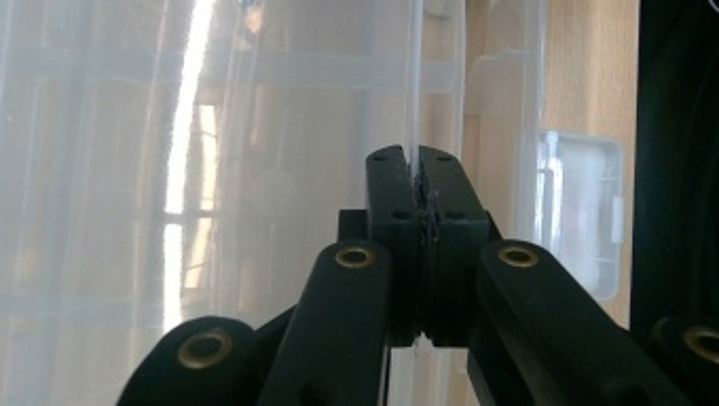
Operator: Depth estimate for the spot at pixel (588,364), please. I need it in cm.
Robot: The camera is 5.5 centimeters from the spot at pixel (588,364).
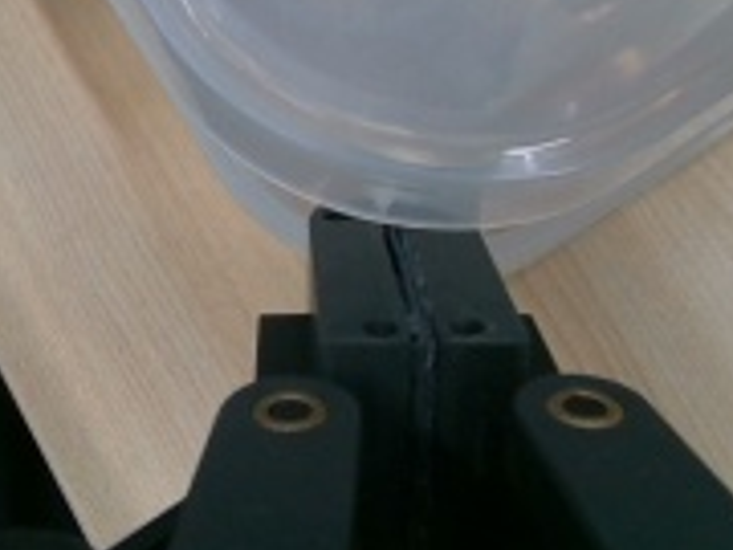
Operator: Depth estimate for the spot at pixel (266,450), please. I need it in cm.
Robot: The camera is 6.6 centimeters from the spot at pixel (266,450).
